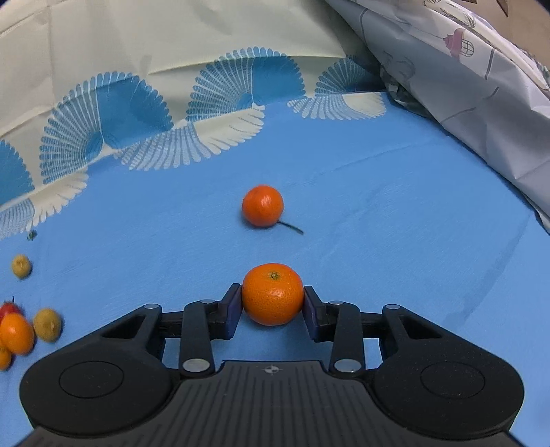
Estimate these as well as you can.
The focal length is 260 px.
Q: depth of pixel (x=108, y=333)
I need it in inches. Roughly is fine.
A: 3 in
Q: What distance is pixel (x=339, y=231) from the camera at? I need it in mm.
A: 215 mm
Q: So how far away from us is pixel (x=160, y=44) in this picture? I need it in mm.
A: 327 mm
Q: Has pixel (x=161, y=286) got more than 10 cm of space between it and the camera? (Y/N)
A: Y
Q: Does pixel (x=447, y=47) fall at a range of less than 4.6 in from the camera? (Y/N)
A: N
